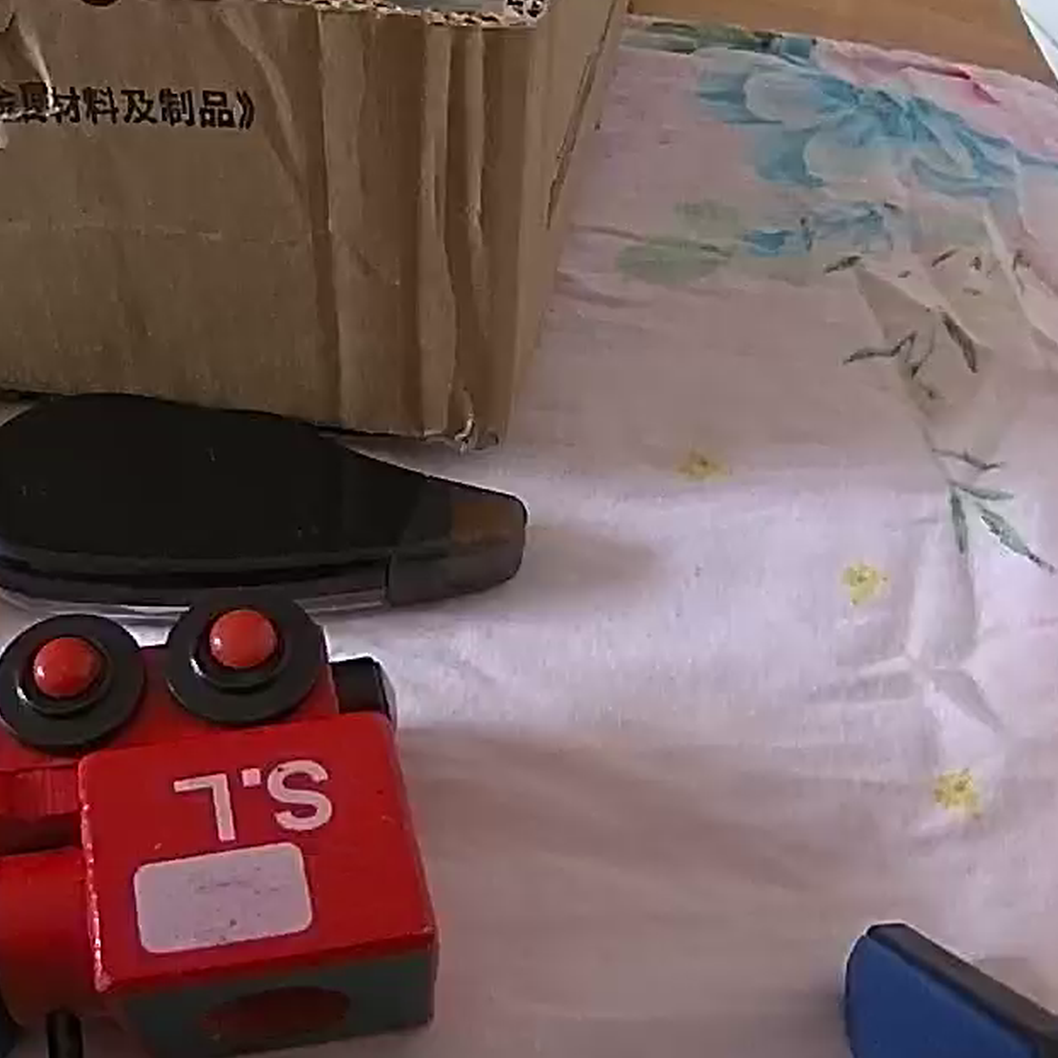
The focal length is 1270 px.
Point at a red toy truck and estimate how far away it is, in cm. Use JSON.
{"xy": [212, 864], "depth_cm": 12.9}
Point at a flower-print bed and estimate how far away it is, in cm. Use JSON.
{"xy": [908, 660], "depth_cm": 17.7}
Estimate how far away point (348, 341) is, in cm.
18.3
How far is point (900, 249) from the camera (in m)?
0.244
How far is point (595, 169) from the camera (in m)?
0.262
